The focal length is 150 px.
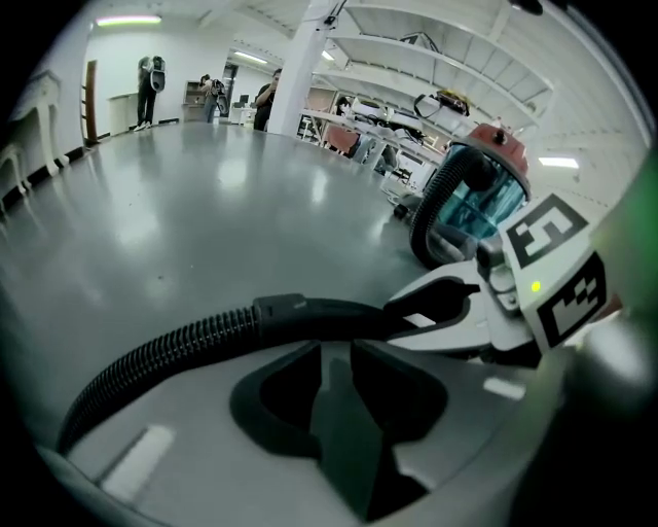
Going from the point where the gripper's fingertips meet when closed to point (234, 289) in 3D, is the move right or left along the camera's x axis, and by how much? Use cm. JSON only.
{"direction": "left", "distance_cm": 12.2}

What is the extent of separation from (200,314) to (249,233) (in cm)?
14.6

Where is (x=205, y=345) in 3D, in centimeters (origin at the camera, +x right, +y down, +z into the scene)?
(-9.8, 6.4, 9.1)

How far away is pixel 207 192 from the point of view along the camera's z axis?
27.1 centimetres

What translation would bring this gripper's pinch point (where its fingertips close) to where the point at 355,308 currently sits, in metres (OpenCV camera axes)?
(0.012, -0.012, 0.027)

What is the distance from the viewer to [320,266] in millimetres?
235

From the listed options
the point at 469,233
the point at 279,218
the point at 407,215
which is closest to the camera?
the point at 279,218

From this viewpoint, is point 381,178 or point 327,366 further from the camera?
point 381,178

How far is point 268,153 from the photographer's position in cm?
62.3

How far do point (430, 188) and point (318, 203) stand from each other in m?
0.261

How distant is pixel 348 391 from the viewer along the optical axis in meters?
0.124

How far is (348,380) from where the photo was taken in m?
0.132

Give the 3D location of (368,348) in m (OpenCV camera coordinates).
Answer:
(0.021, 0.051, 0.083)

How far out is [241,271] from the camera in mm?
182

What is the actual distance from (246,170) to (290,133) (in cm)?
135.8

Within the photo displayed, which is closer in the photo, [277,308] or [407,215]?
[277,308]

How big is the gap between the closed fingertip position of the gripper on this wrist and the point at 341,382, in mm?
67

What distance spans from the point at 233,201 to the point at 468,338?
40.3cm

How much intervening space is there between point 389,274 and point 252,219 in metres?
0.270

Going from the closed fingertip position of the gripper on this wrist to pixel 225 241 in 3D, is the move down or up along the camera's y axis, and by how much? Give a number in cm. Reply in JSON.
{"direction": "up", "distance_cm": 8.5}

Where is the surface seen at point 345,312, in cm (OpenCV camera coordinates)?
(1.2, 4.4, 13.2)

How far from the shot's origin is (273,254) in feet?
0.720

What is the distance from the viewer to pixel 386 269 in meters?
0.284

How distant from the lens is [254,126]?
136.2 centimetres

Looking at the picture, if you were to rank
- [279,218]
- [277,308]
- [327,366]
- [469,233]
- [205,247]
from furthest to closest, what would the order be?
[469,233]
[279,218]
[205,247]
[327,366]
[277,308]

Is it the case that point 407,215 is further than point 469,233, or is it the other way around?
point 407,215

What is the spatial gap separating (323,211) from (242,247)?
0.215 metres
